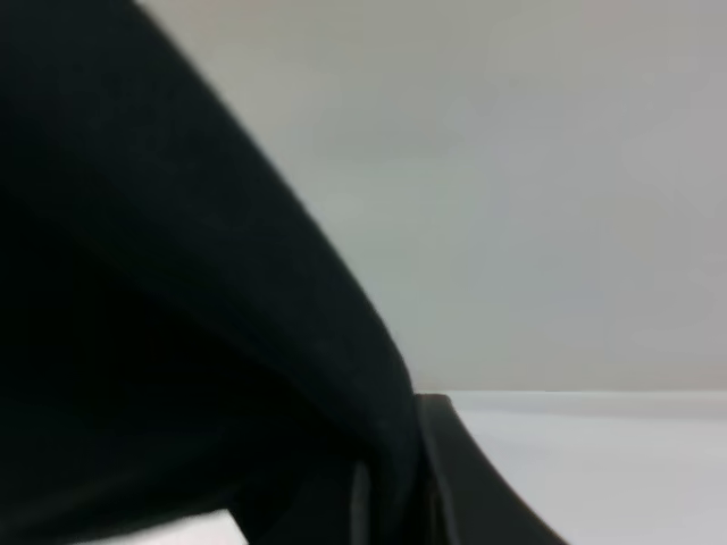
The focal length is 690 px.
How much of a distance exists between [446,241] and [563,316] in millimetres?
109

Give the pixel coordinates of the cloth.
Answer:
(138,283)

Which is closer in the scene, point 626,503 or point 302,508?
point 302,508

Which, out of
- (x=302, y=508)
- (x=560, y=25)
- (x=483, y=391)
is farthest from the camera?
(x=483, y=391)

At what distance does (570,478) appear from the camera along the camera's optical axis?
507 millimetres

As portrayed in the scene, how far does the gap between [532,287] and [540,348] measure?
5.9 cm

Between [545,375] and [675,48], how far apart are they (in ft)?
0.887

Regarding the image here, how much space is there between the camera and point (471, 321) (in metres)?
0.563

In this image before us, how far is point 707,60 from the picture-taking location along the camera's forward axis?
42.3 cm

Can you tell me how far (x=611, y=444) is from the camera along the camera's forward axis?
0.527 meters

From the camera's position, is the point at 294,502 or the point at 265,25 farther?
the point at 265,25

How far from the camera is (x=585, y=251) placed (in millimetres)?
506

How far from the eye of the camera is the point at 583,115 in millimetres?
456

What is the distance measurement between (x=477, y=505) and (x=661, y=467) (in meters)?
0.470

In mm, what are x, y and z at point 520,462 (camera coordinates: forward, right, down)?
(531, 118, 145)

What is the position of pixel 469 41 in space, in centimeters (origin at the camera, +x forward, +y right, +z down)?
(44.7, 6.6, -14.9)

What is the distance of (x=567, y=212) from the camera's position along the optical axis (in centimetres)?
49.3

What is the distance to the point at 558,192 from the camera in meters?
0.487
